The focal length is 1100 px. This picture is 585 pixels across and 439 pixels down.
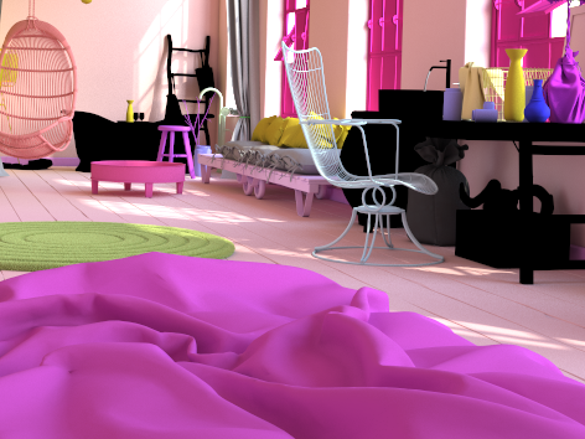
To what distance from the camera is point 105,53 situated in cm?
1400

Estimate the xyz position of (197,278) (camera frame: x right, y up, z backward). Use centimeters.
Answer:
(-23, -14, -270)

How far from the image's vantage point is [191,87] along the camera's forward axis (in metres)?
14.4

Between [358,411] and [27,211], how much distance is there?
700 centimetres

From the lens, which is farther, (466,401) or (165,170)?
(165,170)

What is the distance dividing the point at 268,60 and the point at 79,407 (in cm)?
1079

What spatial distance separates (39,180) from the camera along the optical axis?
11.5 metres

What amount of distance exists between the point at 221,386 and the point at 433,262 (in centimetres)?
451

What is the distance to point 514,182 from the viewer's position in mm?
7077

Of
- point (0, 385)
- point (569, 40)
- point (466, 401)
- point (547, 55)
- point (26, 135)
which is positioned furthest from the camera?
point (26, 135)

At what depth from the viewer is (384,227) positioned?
26.3 feet

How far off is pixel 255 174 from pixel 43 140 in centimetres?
197

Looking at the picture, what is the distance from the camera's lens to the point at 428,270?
5.99 metres

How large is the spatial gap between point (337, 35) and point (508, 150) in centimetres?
337

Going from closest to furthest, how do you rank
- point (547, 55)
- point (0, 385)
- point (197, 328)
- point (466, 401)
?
point (466, 401)
point (0, 385)
point (197, 328)
point (547, 55)

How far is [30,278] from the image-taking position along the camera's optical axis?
250cm

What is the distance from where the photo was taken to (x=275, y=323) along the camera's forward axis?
234cm

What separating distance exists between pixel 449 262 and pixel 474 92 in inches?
40.9

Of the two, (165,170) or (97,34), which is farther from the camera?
(97,34)

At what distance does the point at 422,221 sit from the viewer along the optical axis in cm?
710

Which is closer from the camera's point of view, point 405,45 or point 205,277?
point 205,277

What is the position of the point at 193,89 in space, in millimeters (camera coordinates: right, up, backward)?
(-1303, 1712, -14410)

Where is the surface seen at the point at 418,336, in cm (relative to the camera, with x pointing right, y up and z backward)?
(27, -25, -243)
